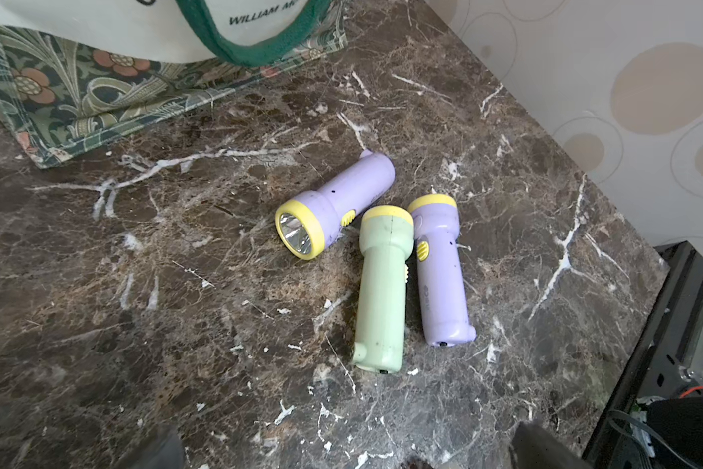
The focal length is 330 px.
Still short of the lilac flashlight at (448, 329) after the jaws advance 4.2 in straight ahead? Yep.
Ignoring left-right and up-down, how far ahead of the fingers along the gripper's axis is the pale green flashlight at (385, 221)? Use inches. Looks like 7.4 in.
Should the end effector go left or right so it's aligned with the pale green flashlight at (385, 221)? My answer: right.
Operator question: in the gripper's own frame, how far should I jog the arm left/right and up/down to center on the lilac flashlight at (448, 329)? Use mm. Move 79 mm to the right and 76 mm down.
